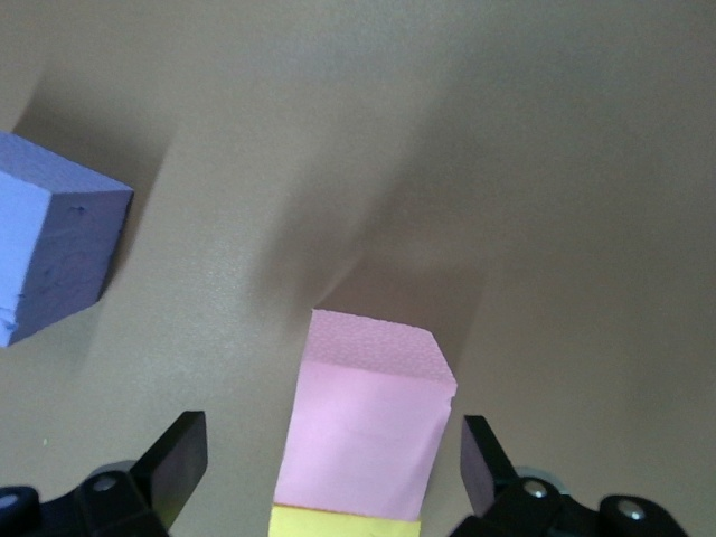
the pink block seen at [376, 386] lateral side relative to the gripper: Right
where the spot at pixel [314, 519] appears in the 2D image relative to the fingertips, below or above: Below
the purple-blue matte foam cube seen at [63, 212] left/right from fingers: 4 inches left
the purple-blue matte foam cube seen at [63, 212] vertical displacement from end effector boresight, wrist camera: 3 inches up
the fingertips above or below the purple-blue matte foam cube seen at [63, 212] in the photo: Below
